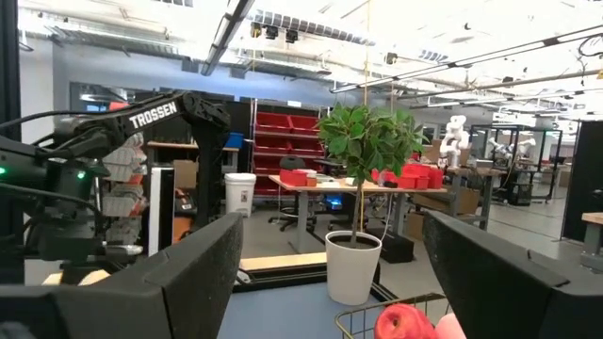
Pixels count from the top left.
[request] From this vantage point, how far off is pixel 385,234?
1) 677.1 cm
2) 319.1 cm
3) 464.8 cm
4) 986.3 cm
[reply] 2
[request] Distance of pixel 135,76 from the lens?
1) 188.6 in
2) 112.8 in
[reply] 1
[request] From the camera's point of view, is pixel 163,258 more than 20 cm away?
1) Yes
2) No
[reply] 2
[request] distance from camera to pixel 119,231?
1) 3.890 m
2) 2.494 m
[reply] 2
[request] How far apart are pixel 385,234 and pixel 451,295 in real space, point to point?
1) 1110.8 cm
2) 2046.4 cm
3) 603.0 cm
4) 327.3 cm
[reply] 4
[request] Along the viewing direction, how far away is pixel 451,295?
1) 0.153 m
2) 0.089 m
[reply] 2
